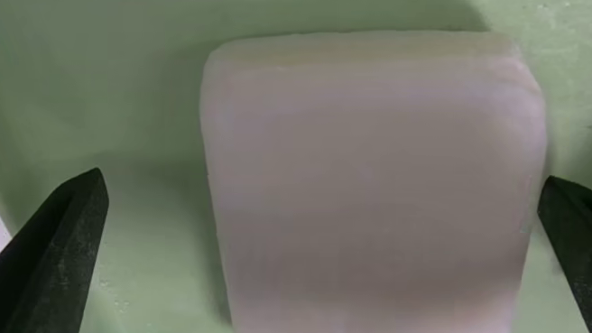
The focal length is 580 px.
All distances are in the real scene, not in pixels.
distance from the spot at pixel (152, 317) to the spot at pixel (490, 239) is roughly 3.6 inches
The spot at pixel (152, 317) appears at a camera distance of 6.0 inches.
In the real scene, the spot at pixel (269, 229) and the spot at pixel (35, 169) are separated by 2.4 inches, point to point.
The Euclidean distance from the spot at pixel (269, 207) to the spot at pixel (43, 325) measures 1.7 inches.
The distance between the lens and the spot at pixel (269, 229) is 4.2 inches.
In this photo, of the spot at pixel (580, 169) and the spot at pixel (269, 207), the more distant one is the spot at pixel (580, 169).
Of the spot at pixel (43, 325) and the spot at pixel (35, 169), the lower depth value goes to the spot at pixel (43, 325).
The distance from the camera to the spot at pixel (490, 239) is 4.2 inches.
